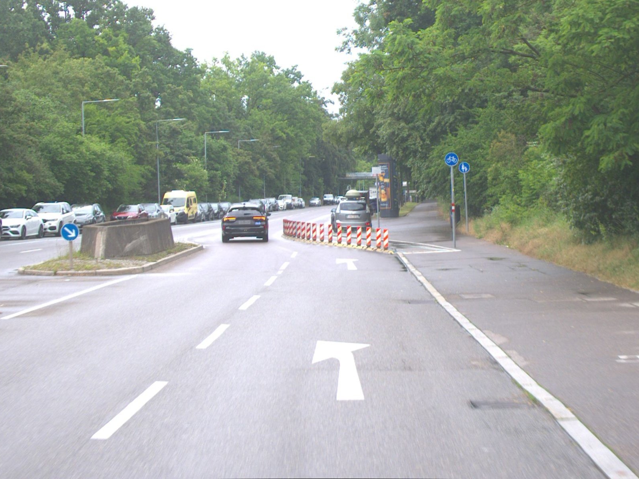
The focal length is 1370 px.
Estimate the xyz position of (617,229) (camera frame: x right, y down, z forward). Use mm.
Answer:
(6690, -216, 30738)

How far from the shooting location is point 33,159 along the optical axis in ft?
259

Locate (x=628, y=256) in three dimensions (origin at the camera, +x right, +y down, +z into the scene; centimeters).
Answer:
(643, 34, 2849)

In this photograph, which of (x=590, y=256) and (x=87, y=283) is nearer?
(x=87, y=283)

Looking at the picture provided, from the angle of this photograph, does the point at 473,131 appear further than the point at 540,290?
Yes

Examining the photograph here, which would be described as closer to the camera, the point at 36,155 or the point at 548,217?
the point at 548,217

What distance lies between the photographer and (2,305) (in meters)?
21.7

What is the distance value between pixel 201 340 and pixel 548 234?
2193 centimetres

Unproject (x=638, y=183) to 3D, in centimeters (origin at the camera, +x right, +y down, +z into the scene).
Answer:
(661, -115, 2835)

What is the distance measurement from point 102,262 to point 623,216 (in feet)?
42.2

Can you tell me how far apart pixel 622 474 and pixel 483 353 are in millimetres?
6836

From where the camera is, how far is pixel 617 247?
30.2 m

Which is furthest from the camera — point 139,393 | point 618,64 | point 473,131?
point 473,131

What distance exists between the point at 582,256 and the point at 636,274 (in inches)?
197

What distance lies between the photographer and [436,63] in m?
27.8

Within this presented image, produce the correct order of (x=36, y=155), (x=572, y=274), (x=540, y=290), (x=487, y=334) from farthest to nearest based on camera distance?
(x=36, y=155)
(x=572, y=274)
(x=540, y=290)
(x=487, y=334)

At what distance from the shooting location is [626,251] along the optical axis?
29421 mm

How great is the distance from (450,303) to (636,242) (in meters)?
7.75

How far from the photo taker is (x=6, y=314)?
20102 mm

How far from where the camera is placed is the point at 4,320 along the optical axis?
1908cm

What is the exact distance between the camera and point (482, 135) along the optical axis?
177ft

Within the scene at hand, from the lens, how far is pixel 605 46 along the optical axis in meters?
24.4

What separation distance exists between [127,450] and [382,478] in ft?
6.25
